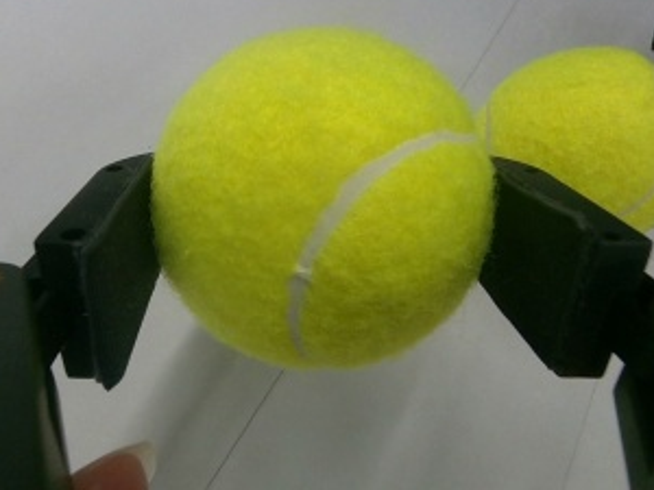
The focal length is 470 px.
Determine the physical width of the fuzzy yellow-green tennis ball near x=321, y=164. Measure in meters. Around 0.065 meters.
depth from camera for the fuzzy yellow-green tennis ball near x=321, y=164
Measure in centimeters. Around 7.7 centimeters.
